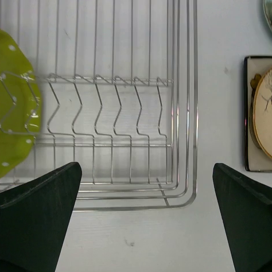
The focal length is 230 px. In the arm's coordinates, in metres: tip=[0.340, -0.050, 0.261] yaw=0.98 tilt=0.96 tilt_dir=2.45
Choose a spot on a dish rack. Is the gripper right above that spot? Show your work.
Dish rack: at (191, 115)
Spot straight below the gripper: (132, 160)
Error right in the picture ≈ 0.106 m
Error up in the picture ≈ 0.082 m
Picture right, in the arm's axes = (cos(yaw), sin(yaw)) = (cos(0.98), sin(0.98)) = (0.557, 0.830)
Picture up, in the arm's axes = (-sin(yaw), cos(yaw)) = (-0.830, 0.557)
Move = error right × picture right + error up × picture up = 0.106 × (0.557, 0.830) + 0.082 × (-0.830, 0.557) = (-0.009, 0.134) m
New position = tip + move = (0.340, -0.050) + (-0.009, 0.134) = (0.331, 0.084) m
Distance to move = √((-0.009)² + 0.134²) = 0.134 m
Lined up (within 0.02 m)? 0.134 ≥ 0.02, so no
